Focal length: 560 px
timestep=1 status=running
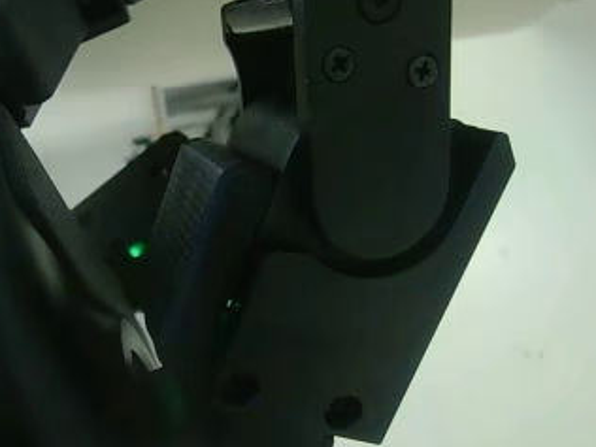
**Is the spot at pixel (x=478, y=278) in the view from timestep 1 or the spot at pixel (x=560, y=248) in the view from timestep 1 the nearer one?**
The spot at pixel (x=560, y=248) in the view from timestep 1

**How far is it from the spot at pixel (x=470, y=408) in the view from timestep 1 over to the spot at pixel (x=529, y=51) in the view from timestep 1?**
~161 millimetres

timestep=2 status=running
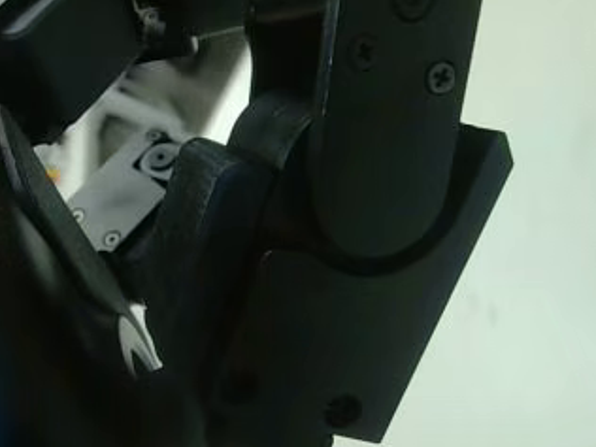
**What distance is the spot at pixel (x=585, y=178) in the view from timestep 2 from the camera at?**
~224 millimetres

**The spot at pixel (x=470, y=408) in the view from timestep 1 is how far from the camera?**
~282 millimetres

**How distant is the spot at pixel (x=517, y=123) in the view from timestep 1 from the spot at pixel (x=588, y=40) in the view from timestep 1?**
~40 millimetres

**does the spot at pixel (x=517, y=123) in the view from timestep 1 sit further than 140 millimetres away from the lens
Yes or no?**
Yes

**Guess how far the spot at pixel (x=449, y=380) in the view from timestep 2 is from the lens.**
~238 millimetres

